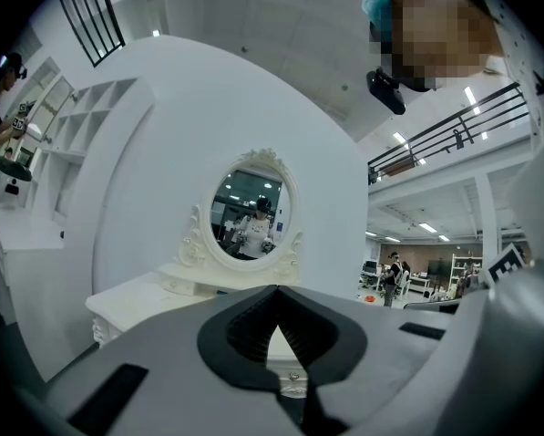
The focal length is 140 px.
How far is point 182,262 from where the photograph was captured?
0.626 metres

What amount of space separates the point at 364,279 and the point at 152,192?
7.633 m

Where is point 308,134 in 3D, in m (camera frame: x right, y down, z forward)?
(0.273, -0.637, 0.937)

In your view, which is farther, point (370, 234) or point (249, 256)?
point (370, 234)

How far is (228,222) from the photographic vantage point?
73.9 centimetres

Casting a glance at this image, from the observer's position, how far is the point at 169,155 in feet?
2.321

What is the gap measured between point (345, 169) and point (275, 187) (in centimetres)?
62.9

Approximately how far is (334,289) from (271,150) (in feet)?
3.296

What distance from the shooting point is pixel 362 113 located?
3794mm

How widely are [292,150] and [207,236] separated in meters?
0.758

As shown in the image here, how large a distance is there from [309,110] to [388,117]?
4.749 meters

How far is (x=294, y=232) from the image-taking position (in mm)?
779

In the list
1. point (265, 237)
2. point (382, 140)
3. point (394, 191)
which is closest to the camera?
point (265, 237)

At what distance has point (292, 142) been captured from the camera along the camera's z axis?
891 millimetres

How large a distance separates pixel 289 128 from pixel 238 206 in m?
0.688

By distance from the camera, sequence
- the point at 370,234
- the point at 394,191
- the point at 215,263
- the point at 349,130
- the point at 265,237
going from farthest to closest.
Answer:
the point at 370,234 > the point at 349,130 > the point at 394,191 > the point at 265,237 > the point at 215,263

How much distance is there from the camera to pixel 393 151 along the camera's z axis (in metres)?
3.211

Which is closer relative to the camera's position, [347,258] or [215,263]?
[215,263]

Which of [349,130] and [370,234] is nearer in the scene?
[349,130]

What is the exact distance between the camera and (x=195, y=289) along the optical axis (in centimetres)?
54.6

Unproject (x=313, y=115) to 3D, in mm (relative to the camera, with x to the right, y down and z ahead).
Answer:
(351, -879, 991)

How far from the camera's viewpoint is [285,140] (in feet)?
2.887

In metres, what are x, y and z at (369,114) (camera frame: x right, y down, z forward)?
(3.444, -3.727, 3.593)
